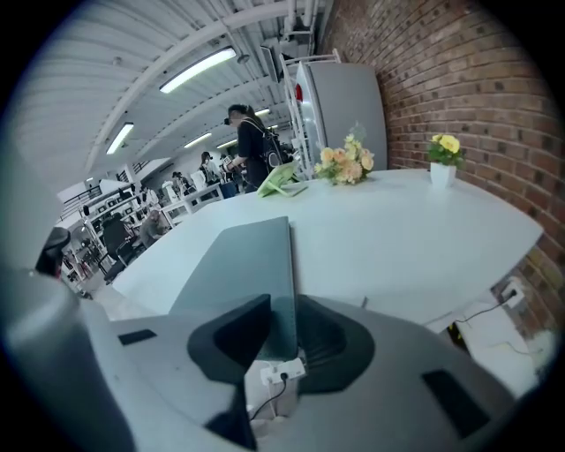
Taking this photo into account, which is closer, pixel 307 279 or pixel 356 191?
pixel 307 279

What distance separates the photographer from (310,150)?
123.9 centimetres

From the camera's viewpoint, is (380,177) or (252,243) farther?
(380,177)

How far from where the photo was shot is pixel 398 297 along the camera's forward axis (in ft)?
0.304

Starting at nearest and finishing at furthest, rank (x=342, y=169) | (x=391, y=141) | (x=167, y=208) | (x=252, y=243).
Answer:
(x=252, y=243) → (x=342, y=169) → (x=391, y=141) → (x=167, y=208)

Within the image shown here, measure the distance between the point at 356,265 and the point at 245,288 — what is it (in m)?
0.126

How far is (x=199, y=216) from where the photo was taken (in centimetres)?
52.5

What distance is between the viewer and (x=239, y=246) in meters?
0.184

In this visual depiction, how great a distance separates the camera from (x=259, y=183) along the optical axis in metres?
1.255

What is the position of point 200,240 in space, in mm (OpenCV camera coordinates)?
(-208, 31, 304)

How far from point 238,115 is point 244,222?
1.377 meters

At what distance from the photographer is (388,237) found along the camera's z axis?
0.534 ft

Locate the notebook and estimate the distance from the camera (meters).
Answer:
[248,266], 0.150 meters

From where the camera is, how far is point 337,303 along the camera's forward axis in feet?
0.390

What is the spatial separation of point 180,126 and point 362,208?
502.4 cm

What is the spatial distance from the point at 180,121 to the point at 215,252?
4687mm

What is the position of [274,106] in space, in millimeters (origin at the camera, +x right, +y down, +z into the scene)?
(-339, -4349, 3770)

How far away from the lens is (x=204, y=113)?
9.042 feet
